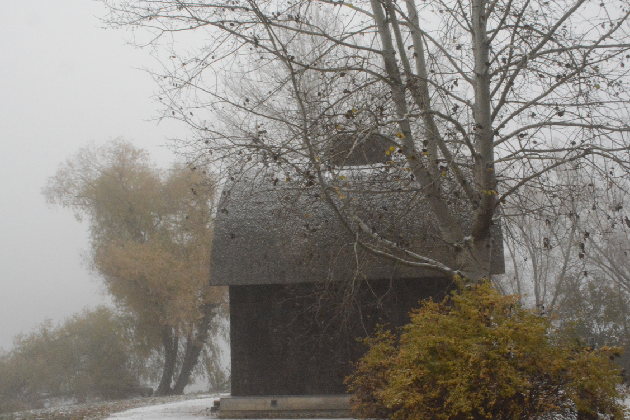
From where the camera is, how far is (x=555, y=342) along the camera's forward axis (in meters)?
5.44

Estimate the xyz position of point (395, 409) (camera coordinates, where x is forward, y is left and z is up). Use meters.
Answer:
(6.23, -0.88, -2.17)

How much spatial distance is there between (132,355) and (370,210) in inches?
658

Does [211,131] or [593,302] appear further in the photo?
[593,302]

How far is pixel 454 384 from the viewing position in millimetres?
5132

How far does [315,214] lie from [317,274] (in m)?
1.35

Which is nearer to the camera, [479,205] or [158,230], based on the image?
[479,205]

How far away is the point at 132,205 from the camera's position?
22540 mm

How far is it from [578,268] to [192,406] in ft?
47.9

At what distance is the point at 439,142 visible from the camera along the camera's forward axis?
22.8ft

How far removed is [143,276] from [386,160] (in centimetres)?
1405

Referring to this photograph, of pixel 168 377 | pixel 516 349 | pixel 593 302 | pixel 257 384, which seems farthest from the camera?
pixel 168 377

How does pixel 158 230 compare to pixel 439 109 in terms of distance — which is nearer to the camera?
pixel 439 109

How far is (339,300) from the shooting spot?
10078 millimetres

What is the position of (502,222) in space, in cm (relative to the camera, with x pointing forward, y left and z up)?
(888, -286, -20)

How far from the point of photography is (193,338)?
21.7 meters

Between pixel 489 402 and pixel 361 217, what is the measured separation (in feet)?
15.8

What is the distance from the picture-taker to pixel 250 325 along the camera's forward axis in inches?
450

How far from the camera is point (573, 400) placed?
4989 millimetres

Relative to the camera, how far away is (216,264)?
1112 centimetres

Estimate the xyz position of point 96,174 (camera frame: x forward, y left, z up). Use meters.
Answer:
(23.16, 8.67, 1.38)

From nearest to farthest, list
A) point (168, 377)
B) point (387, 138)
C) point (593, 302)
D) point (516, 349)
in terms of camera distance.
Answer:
point (516, 349), point (387, 138), point (593, 302), point (168, 377)

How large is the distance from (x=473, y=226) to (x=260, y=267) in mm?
4790
